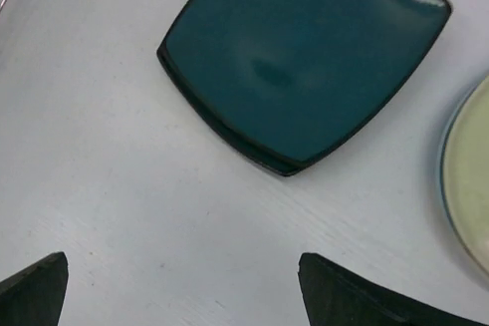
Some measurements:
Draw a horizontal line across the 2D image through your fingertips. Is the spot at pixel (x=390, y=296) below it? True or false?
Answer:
True.
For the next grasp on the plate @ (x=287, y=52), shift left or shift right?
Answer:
Right, no doubt.
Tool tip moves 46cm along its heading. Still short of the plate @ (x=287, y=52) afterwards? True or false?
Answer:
false
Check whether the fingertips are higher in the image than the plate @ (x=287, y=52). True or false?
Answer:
False.
